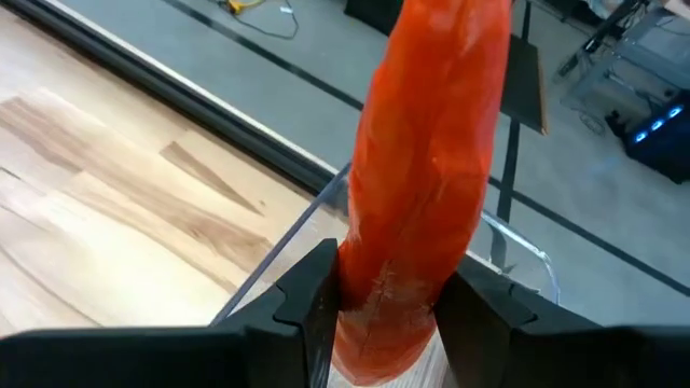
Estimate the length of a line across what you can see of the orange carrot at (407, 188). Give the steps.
Actual span ≈ 2.9 cm
Endpoints: (349, 179), (484, 200)
Span in the image = √((484 - 349)² + (200 - 179)²) = 137 px
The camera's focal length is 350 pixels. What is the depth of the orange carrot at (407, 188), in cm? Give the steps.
Distance = focal length · actual span / span in the image = 350 · 2.9 / 137 = 7.4 cm
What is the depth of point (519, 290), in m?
0.072
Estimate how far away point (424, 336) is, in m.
0.097
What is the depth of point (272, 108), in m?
1.612
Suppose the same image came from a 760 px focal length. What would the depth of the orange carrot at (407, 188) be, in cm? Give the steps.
Distance = focal length · actual span / span in the image = 760 · 2.9 / 137 = 16.1 cm
